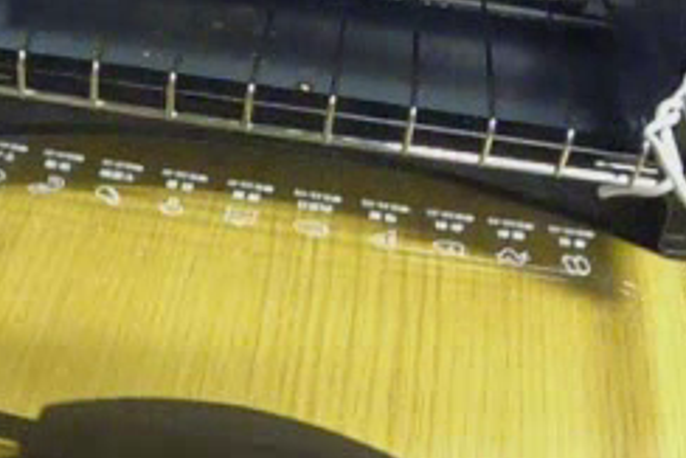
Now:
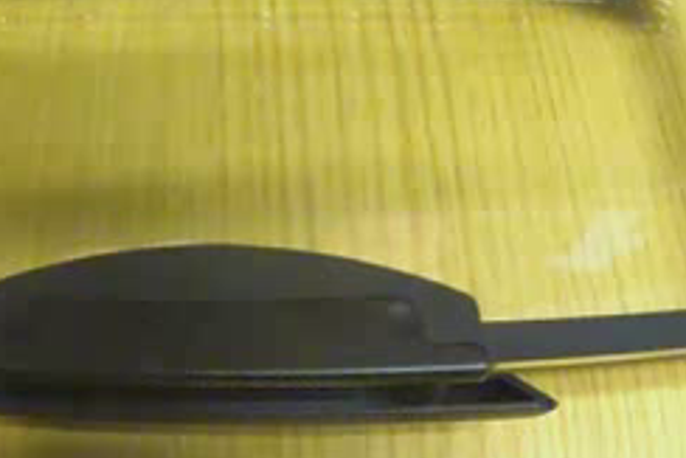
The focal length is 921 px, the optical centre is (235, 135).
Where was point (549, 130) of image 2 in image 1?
[512, 378]
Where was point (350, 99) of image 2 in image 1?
[360, 330]
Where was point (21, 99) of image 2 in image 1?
[104, 289]
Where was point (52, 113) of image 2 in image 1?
[126, 304]
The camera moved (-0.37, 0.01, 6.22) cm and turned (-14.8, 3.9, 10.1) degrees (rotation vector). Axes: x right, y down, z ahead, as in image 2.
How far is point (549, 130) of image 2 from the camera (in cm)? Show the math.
Match in image 1: (512, 378)
Lens distortion: too large to triangulate
Depth ≈ 21.3 cm
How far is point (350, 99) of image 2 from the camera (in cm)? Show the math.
Match in image 1: (360, 330)
Lens distortion: too large to triangulate
Depth ≈ 22.0 cm
